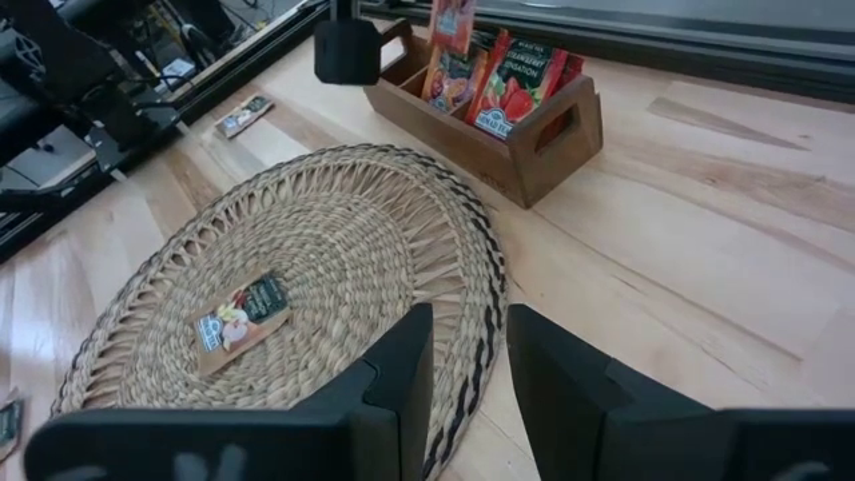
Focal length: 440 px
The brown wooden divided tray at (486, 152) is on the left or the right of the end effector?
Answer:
right
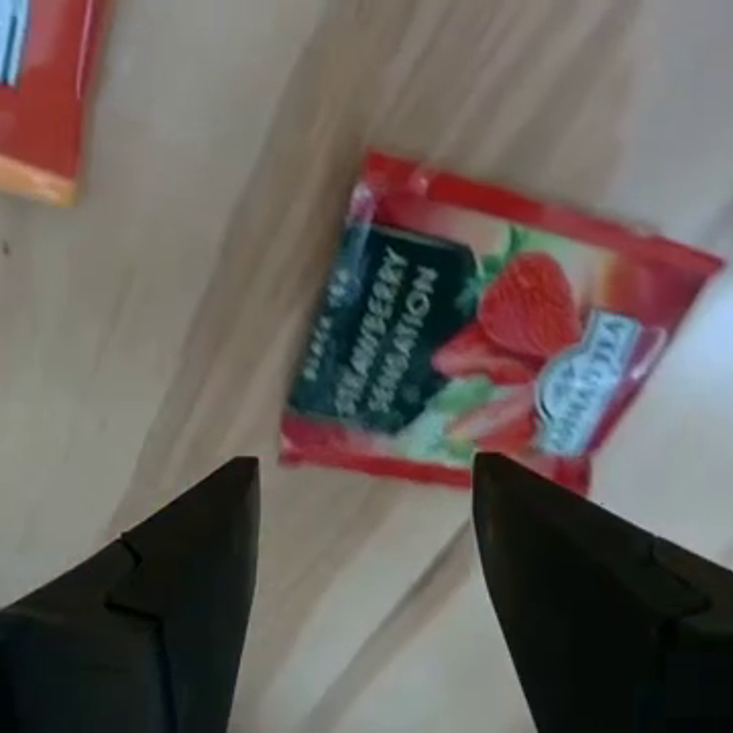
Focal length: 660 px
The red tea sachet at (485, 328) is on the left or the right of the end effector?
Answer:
right
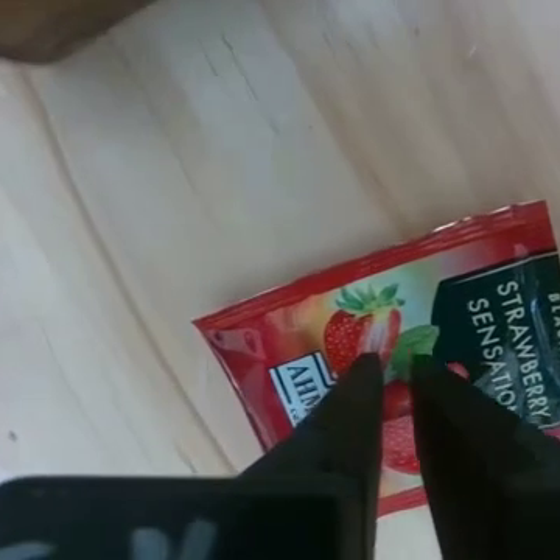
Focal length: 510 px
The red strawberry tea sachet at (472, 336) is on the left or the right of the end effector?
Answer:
right
